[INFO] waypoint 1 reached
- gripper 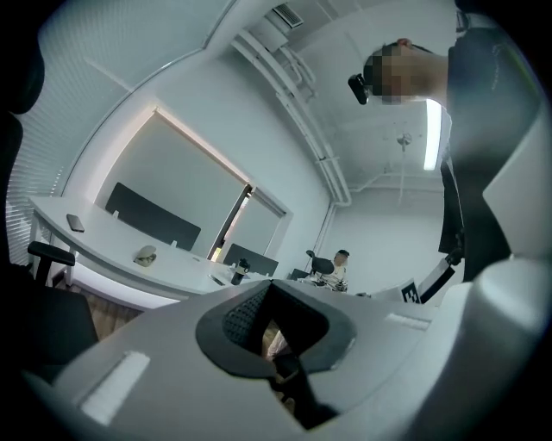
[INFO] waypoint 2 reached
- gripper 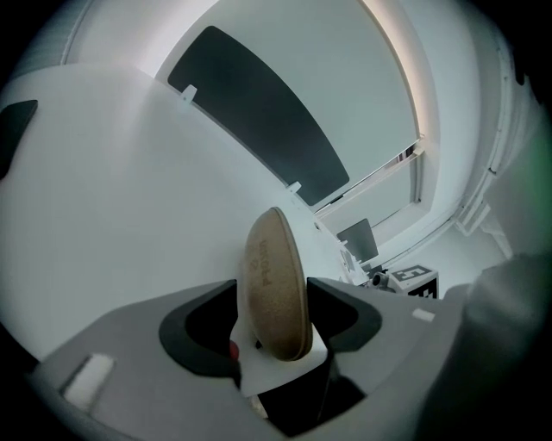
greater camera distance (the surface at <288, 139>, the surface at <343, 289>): the surface at <288, 139>
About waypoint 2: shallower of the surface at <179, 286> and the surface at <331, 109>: the surface at <179, 286>
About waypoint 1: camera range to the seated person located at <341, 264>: 2.3m
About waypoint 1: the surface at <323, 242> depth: 2.9m
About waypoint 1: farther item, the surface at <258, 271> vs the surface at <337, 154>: the surface at <337, 154>
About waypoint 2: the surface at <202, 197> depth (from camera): 0.2m
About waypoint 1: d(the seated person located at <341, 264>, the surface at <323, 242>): 0.7m
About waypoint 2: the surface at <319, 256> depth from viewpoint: 0.4m
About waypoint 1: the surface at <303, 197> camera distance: 2.2m
